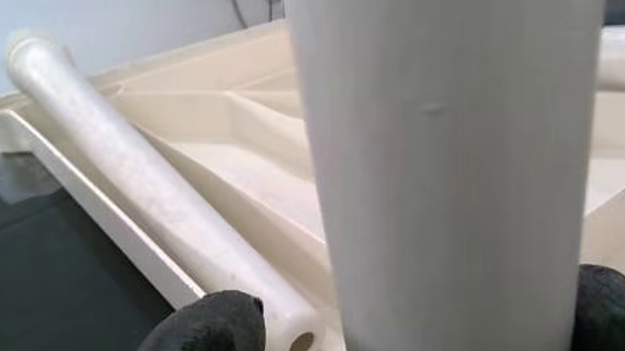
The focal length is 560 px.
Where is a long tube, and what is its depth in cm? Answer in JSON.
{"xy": [218, 257], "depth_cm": 20.1}
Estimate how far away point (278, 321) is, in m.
0.167
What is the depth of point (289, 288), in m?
0.182
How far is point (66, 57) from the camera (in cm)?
35.8
